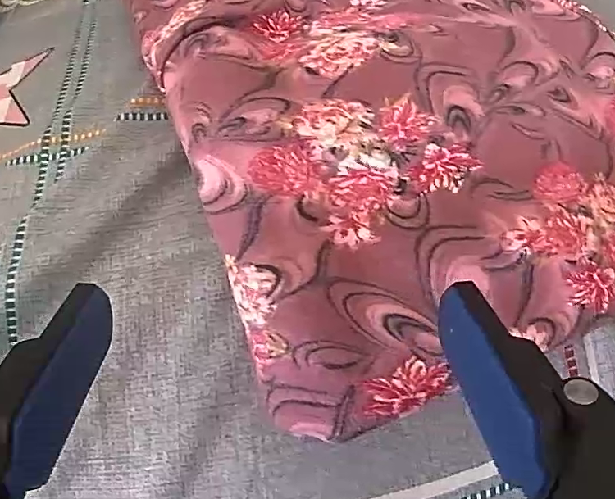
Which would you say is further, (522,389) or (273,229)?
(273,229)

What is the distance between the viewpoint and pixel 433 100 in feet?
0.553

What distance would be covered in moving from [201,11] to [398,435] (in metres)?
0.192

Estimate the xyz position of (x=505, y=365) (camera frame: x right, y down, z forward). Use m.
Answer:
(0.035, 0.022, 0.084)

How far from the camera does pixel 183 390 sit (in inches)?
6.66

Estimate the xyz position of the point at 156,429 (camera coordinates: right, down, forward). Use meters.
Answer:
(-0.051, 0.064, 0.163)

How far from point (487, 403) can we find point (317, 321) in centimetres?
6.4

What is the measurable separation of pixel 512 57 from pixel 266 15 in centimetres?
10.4

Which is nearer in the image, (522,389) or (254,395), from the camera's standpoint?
(522,389)

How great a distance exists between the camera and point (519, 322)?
151 mm

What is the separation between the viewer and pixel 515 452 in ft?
0.243

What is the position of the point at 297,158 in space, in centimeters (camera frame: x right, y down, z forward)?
(-0.3, -2.9, 15.9)

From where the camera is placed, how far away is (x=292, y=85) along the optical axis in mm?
172

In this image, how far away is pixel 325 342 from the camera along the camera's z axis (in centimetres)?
14.1

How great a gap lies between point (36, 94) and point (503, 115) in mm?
236

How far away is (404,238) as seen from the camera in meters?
0.153

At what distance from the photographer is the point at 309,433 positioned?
0.137 m

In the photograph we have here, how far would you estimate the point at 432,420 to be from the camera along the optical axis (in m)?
0.167

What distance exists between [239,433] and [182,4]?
0.191m

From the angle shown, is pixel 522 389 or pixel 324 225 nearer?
pixel 522 389
